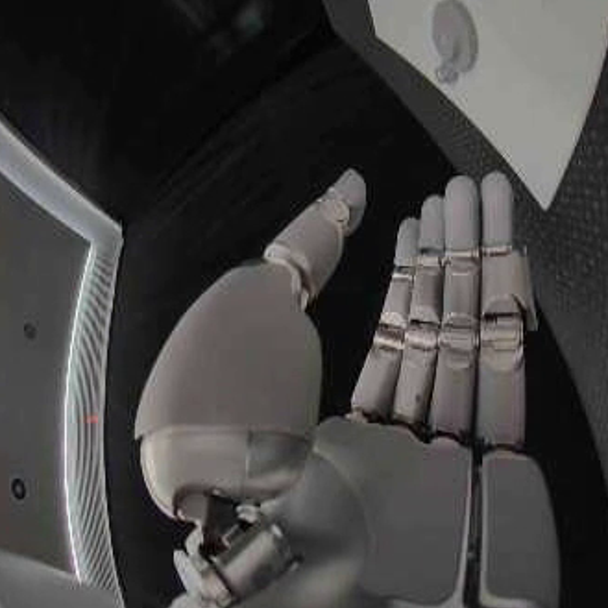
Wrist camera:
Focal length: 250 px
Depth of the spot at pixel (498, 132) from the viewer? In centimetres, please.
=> 15.5
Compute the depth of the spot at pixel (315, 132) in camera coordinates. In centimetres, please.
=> 92.7
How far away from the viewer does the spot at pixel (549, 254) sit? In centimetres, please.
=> 14.9
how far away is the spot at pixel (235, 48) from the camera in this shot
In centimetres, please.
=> 87.7
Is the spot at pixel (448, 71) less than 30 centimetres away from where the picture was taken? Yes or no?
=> yes
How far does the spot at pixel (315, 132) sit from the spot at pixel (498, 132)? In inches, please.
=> 35.3
